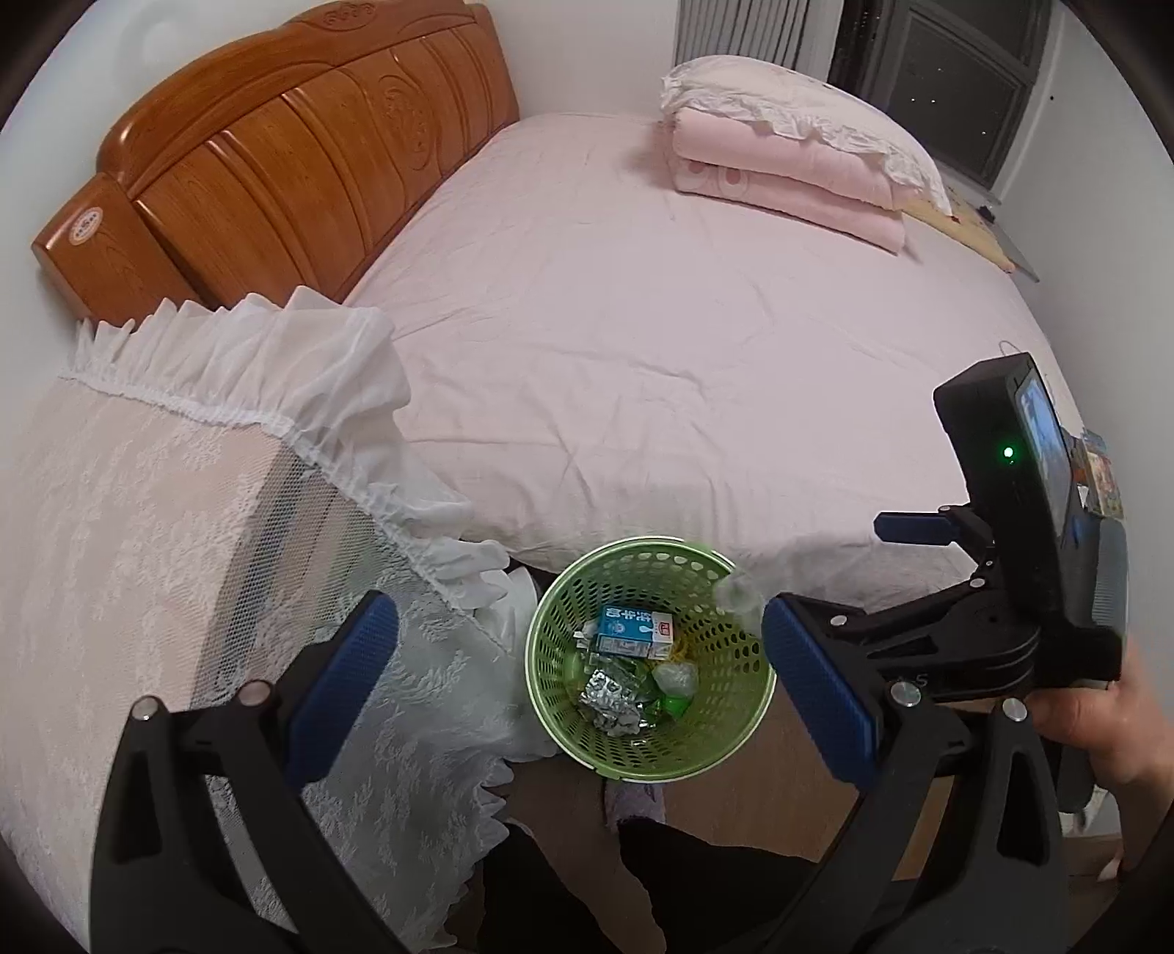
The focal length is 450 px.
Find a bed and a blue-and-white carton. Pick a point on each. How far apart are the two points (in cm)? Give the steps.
Bed: pixel (661, 353), depth ~ 65.3 cm
Blue-and-white carton: pixel (632, 632), depth ~ 60.3 cm
Difference across the image ~ 40.5 cm
Depth difference = 65.3 - 60.3 = 5.0 cm
Distance = sqrt(difference across the image**2 + depth difference**2) = sqrt(40.5**2 + 5.0**2) = 40.8 cm
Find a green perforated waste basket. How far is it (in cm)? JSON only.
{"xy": [723, 742], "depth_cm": 39.9}
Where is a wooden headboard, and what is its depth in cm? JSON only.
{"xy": [294, 162], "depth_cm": 48.9}
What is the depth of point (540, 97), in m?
1.177
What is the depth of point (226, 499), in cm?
19.0
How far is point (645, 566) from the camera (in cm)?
53.8
